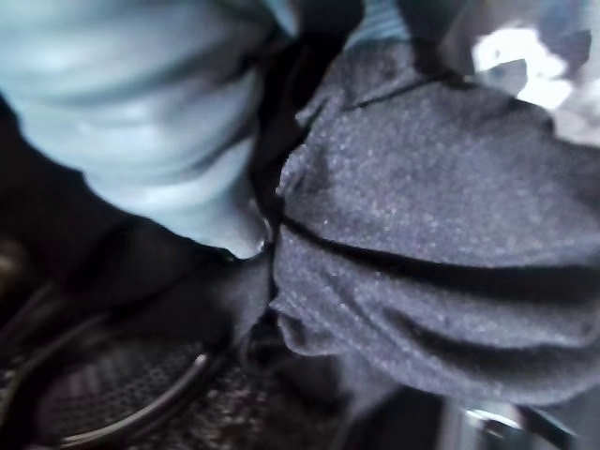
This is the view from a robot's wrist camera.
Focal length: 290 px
In this image, the depth of the spot at pixel (172, 136) is roughly 0.067 m.
The spot at pixel (210, 128) lies at a distance from the spot at pixel (70, 111) of about 0.028 m.
The estimated distance from the spot at pixel (88, 95) to the spot at pixel (112, 158) is 0.017 m.
Relative to the camera, the spot at pixel (113, 168) sits at a depth of 0.073 m.
